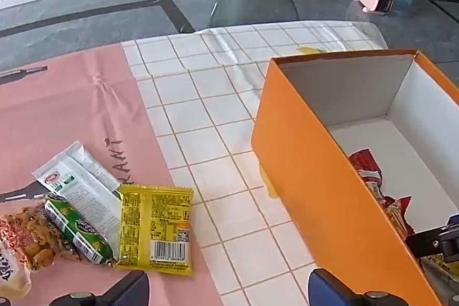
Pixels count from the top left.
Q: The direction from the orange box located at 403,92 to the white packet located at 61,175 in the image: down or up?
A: Down.
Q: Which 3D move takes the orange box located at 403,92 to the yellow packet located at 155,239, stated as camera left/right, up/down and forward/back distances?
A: 29.4 cm left; 16.9 cm down; 13.4 cm back.
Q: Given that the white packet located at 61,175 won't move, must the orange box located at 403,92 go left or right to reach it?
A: Left.
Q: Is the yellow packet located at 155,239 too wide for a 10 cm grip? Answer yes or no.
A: No.
